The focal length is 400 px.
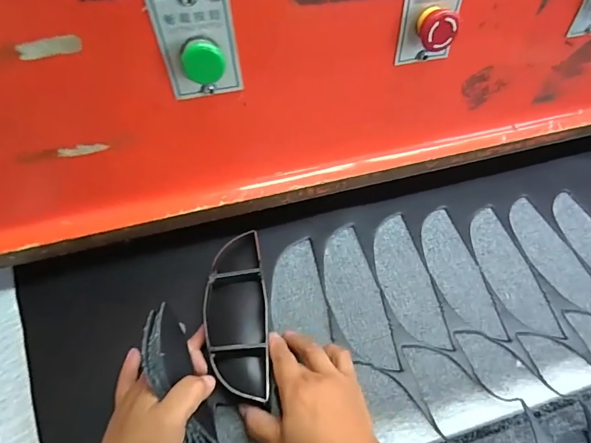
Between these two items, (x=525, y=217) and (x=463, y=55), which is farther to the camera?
(x=525, y=217)

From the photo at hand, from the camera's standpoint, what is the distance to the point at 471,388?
38.8 cm

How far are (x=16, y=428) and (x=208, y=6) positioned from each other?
0.401m

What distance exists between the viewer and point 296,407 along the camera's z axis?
13.00 inches

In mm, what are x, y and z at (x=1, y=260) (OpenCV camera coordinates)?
(-303, 41, 444)

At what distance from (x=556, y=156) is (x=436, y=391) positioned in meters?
0.392

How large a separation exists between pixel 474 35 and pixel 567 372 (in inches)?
14.23

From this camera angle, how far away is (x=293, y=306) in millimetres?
452

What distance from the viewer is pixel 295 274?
0.476 m

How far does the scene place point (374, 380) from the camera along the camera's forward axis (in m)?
0.398

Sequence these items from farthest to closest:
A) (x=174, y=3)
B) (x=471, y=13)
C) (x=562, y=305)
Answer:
(x=562, y=305)
(x=471, y=13)
(x=174, y=3)

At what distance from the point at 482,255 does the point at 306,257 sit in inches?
8.64

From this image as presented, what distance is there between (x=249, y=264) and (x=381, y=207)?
19.2 cm

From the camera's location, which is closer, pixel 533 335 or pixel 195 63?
pixel 195 63

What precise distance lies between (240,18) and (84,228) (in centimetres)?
27.4

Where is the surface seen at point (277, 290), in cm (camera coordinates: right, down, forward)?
(-2.0, 7.9, 46.4)

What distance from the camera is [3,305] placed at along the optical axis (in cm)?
46.1

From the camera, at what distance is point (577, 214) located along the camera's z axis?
512 mm

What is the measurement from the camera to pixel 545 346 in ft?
1.346

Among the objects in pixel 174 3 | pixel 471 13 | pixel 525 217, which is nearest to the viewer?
pixel 174 3

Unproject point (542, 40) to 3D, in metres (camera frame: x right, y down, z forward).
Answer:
(0.272, -0.200, 0.419)

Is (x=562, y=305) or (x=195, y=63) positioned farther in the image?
(x=562, y=305)

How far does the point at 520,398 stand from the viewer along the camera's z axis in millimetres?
373
